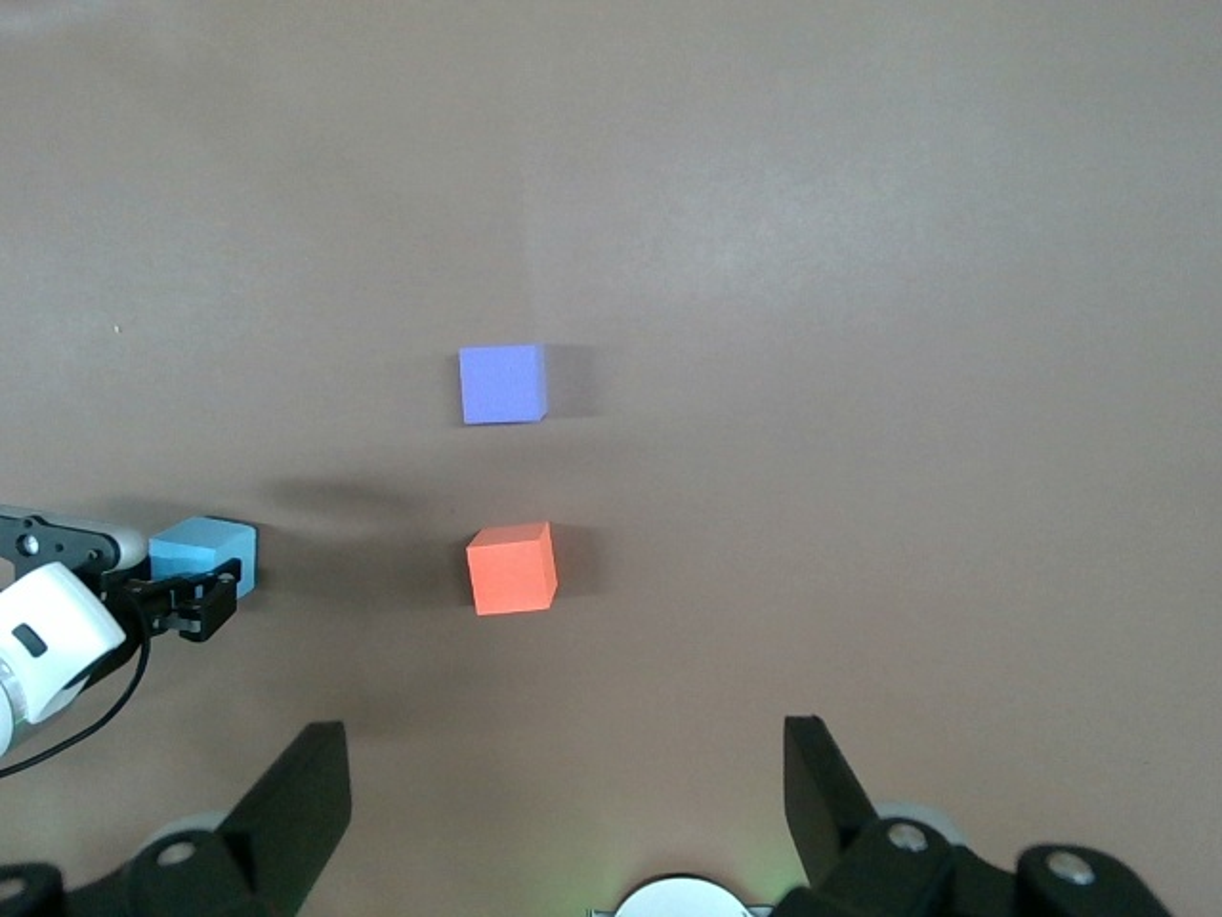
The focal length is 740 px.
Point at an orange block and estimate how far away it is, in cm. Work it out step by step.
Location: (510, 558)
Edges: (507, 528), (516, 611)
Apparent span = √((516 - 507)² + (611 - 528)²) = 83 px
Real span ≈ 7.1 cm
Distance from the camera = focal length × real span / apparent span = 740 × 7.1 / 83 = 63.3 cm
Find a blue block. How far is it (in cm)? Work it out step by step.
Location: (503, 377)
Edges: (463, 386), (545, 382)
Apparent span = √((545 - 463)² + (386 - 382)²) = 82 px
Real span ≈ 6.5 cm
Distance from the camera = focal length × real span / apparent span = 740 × 6.5 / 82 = 58.7 cm
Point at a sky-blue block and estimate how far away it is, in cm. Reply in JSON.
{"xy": [201, 543], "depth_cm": 61.1}
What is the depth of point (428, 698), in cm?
70.7
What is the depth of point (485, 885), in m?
0.746
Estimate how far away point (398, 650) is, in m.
0.698
